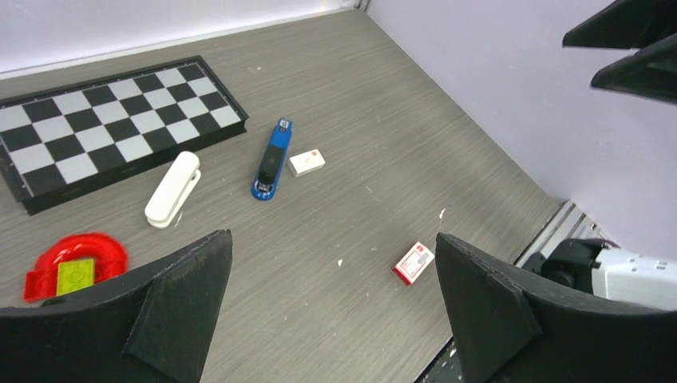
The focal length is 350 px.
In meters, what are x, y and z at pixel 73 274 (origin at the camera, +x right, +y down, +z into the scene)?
(-0.295, 0.091, 0.381)

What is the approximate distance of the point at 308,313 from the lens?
47.3cm

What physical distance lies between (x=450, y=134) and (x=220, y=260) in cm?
71.7

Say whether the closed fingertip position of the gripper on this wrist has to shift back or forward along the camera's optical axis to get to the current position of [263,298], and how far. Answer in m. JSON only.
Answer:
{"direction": "forward", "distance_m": 0.315}

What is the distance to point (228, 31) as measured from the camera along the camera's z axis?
2.323 ft

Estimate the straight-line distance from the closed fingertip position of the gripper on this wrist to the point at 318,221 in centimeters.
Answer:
40.3

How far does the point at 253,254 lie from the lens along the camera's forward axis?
0.489 metres

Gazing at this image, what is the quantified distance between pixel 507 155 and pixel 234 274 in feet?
2.156

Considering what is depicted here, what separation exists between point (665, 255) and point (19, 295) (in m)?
1.067

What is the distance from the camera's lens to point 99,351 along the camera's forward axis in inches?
2.57

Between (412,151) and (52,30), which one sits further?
(412,151)

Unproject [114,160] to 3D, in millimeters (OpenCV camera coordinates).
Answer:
(-299, -44, 458)

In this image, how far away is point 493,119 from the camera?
81.0cm

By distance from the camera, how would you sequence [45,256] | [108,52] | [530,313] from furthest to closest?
[108,52]
[45,256]
[530,313]

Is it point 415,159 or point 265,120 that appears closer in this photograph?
point 265,120

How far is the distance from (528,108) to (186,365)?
2.708 ft

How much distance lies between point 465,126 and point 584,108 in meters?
0.230

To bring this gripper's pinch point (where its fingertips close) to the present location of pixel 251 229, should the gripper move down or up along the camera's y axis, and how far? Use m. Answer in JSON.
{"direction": "down", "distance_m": 0.034}

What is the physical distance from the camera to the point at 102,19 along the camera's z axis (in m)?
0.548

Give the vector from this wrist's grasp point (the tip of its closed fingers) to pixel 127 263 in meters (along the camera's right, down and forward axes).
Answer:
(-0.261, 0.069, 0.278)

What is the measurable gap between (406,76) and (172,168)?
58.3cm

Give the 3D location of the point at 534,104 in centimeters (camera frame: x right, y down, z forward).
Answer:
(42.1, -19.1, 73.3)

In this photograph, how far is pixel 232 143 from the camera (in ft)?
1.881

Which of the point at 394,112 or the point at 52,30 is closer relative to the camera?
the point at 52,30

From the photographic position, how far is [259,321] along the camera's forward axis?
17.62 inches

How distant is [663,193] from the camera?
646 millimetres

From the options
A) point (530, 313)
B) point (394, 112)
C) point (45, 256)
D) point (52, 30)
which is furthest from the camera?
point (394, 112)
